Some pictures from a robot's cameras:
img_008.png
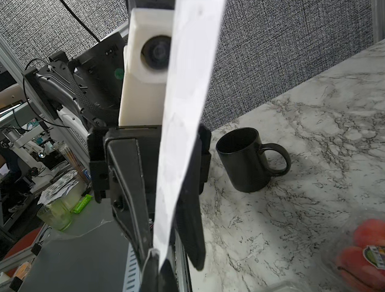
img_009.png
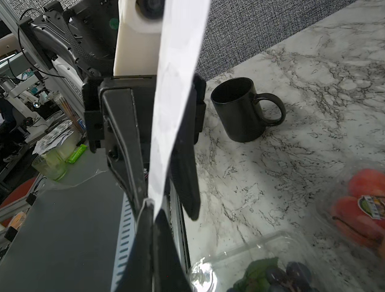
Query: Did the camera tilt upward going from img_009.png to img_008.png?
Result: Yes
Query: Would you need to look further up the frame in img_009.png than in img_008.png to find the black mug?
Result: Yes
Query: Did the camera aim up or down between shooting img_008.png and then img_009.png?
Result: Down
